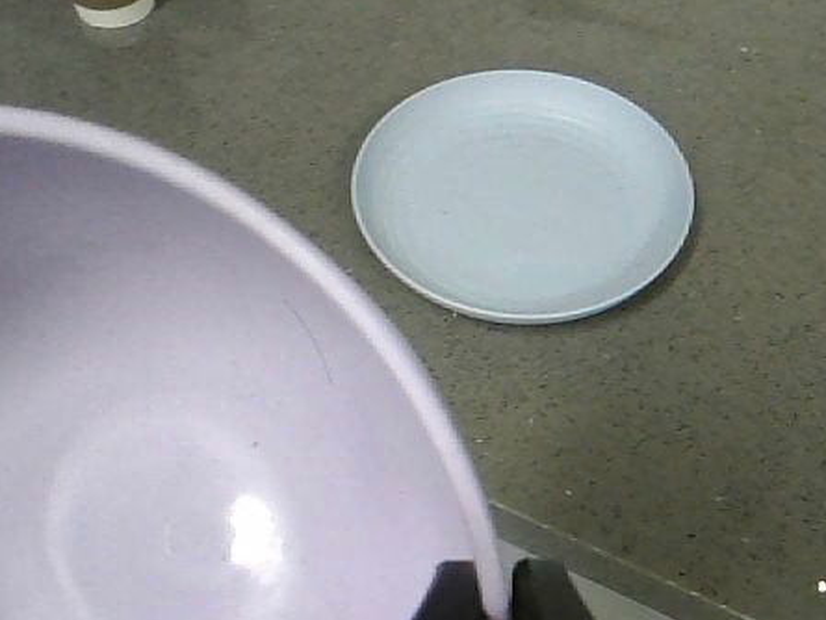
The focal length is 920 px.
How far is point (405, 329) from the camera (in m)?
0.566
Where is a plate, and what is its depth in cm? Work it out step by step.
Position in the image: (526, 195)
Opposite edges: (353, 196), (693, 196)
Apparent span = 693 − 353 = 340 px
Actual span ≈ 22.1 cm
Distance = focal length × actual span / apparent span = 920 × 22.1 / 340 = 59.8 cm
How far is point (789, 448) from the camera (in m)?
0.529
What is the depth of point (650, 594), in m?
0.493
